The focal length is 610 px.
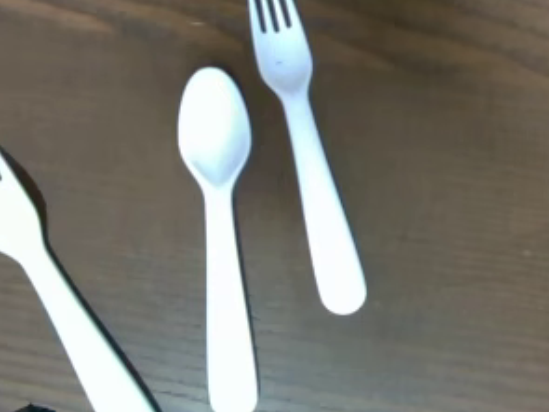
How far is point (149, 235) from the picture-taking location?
289 millimetres

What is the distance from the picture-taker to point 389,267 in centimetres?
28.5

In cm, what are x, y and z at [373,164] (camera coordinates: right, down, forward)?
(4.8, -2.0, 28.9)

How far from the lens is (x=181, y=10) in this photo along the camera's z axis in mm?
298

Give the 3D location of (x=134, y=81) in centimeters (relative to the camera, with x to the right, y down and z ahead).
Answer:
(-6.5, -5.8, 29.5)

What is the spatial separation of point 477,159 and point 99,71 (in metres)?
0.185

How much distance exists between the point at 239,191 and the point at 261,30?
77 millimetres

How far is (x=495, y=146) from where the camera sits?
28.8 centimetres

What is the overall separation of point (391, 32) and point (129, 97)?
0.425 ft

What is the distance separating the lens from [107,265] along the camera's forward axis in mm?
289

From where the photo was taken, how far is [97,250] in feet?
0.949

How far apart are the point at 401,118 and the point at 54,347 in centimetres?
19.4

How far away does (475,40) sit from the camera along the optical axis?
0.960 ft

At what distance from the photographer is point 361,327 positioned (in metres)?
0.283

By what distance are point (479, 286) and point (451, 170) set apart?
0.058 m

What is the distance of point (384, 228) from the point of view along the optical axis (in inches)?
11.28

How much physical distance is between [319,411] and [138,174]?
13.9 centimetres

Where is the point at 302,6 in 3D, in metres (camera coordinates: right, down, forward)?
(0.014, -0.096, 0.296)
